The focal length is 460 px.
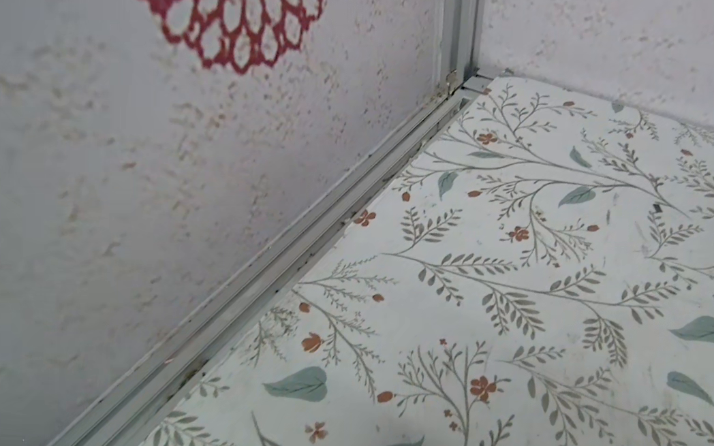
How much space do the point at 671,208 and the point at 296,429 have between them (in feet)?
0.92

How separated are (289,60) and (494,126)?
0.17m

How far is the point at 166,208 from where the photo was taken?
0.29m

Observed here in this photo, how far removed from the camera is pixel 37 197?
240 millimetres

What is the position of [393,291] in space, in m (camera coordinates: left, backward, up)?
(-0.022, -0.277, -0.040)

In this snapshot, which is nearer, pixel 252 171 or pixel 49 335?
pixel 49 335

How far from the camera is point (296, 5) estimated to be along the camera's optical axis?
0.33 metres

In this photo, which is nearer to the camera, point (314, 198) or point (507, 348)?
point (507, 348)

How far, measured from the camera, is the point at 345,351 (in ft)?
0.82

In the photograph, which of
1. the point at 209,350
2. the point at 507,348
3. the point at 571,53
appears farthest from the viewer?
the point at 571,53

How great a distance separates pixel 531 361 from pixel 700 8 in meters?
0.32

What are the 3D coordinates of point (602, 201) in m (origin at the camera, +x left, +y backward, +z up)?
(-0.175, -0.313, 0.014)

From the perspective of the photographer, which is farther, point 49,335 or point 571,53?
point 571,53

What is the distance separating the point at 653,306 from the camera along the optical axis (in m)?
0.25

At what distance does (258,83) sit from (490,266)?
0.617 ft

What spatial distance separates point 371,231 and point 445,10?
261 millimetres

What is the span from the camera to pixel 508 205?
320 mm

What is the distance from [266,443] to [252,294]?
0.368ft

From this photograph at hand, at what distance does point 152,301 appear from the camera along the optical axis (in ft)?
0.98

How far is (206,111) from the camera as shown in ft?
0.98

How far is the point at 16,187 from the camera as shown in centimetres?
23.2

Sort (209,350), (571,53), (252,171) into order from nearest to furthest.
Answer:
1. (209,350)
2. (252,171)
3. (571,53)

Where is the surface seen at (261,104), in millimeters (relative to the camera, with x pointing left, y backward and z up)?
(63, -327, 72)
